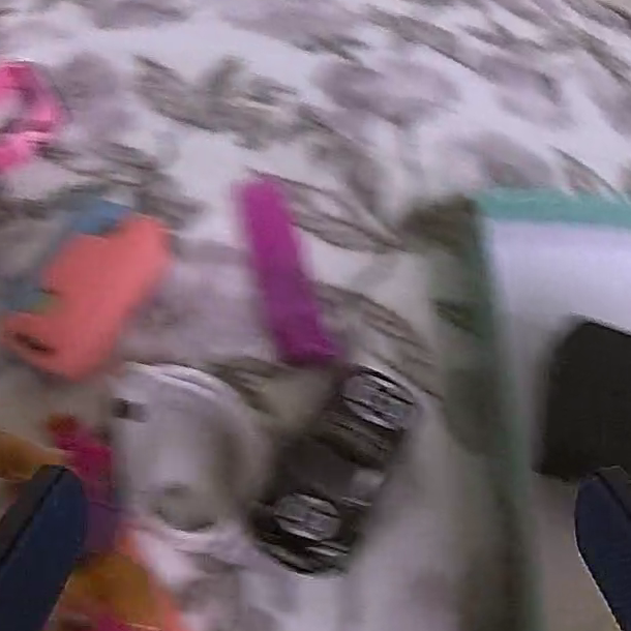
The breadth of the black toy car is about 2.9 centimeters.
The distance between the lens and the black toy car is 17.0 centimeters.
